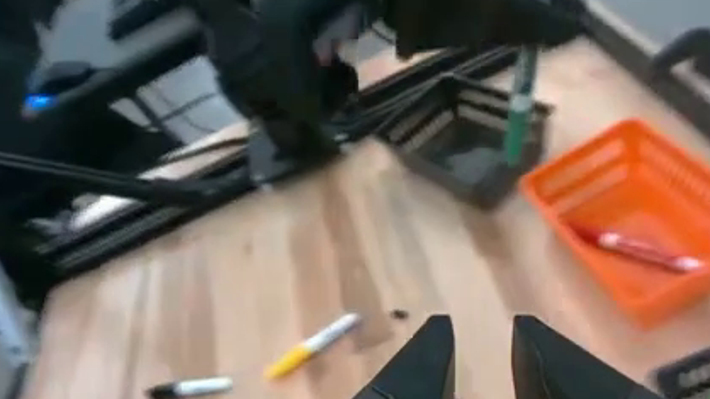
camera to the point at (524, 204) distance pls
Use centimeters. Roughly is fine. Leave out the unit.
49
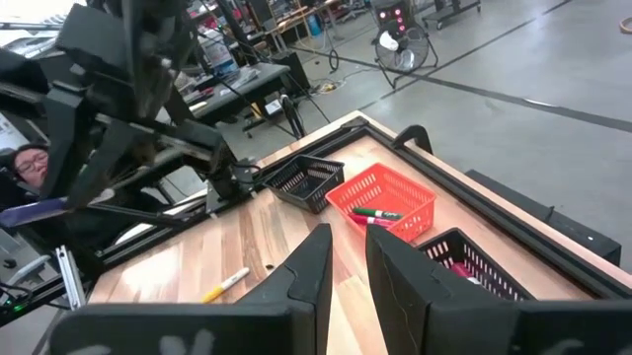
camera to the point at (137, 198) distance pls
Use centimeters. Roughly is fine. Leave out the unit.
110
